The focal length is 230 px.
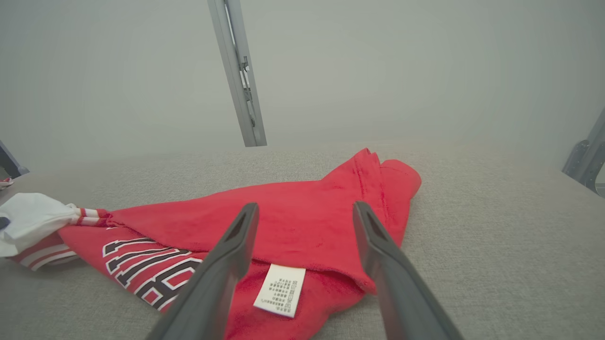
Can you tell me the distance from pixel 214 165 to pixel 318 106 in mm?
398

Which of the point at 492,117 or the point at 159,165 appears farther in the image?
the point at 492,117

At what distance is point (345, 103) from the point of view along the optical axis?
666 mm

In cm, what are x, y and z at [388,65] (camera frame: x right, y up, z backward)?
(22.8, 26.8, -60.1)

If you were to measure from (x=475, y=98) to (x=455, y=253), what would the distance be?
595mm

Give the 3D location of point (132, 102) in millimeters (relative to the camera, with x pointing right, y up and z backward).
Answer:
(-512, 205, -707)

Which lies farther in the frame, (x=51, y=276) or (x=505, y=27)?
(x=505, y=27)

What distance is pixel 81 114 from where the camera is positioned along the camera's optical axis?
0.74 m

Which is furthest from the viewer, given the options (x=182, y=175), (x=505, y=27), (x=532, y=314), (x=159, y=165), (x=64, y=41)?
(x=64, y=41)

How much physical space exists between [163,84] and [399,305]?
79.3 cm

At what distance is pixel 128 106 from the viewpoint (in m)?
0.71

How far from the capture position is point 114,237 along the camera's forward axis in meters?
0.19

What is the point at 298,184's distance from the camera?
0.918 ft

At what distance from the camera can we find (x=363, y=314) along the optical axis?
0.528ft

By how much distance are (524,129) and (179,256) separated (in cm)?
87.9

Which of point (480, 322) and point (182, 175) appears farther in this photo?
point (182, 175)

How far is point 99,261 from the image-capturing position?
0.18 m

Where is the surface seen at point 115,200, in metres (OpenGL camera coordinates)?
(-0.249, -0.042, -0.313)

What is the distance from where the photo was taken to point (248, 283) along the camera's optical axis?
157 millimetres

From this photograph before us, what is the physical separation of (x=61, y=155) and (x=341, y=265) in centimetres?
113.9

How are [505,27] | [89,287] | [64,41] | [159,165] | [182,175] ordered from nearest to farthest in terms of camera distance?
[89,287]
[182,175]
[159,165]
[505,27]
[64,41]

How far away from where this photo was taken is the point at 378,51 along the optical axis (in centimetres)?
58.7

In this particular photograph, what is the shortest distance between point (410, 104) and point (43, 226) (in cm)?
72.7
